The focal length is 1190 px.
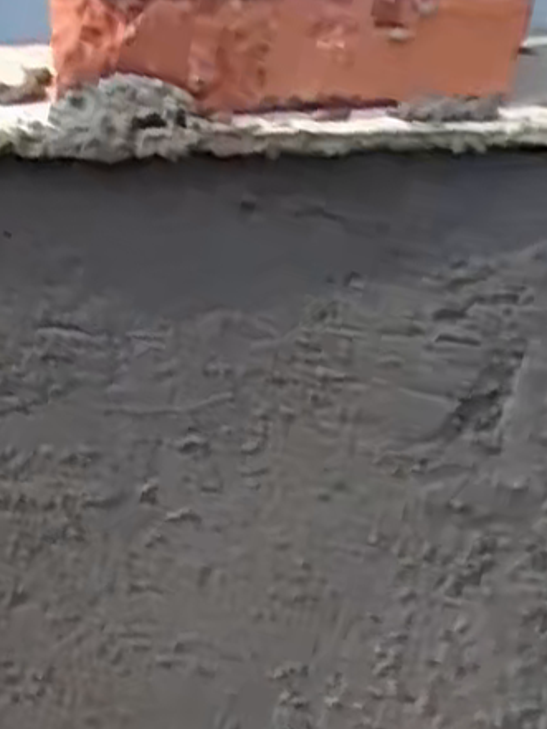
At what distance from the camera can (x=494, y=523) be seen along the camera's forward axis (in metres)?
0.486

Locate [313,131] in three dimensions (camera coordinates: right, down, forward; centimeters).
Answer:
(1.3, -7.7, 40.5)

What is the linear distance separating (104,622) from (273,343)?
0.486 feet

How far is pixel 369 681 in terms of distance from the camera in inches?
20.55

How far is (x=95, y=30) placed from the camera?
39.3 cm

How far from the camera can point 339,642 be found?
510mm

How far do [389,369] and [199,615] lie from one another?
138 millimetres

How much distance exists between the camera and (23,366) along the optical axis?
1.459 feet

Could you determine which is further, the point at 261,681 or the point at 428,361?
the point at 261,681

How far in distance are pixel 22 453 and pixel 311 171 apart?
159 mm

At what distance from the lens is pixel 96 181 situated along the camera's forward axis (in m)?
0.403

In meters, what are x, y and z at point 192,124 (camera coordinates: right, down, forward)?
(-0.027, -0.079, 0.399)

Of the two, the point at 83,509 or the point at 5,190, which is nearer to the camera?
the point at 5,190

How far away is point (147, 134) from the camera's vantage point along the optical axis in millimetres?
397

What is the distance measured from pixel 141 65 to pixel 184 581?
0.211 m

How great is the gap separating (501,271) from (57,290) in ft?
0.523

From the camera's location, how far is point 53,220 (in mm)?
410

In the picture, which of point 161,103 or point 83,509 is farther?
point 83,509

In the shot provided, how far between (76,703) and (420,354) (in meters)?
0.220

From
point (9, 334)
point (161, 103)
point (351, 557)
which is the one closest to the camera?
point (161, 103)

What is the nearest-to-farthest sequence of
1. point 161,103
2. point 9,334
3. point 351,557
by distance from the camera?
1. point 161,103
2. point 9,334
3. point 351,557

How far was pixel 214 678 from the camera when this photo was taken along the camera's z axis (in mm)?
516

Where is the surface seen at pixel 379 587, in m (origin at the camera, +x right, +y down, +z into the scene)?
(0.044, 0.094, 0.500)
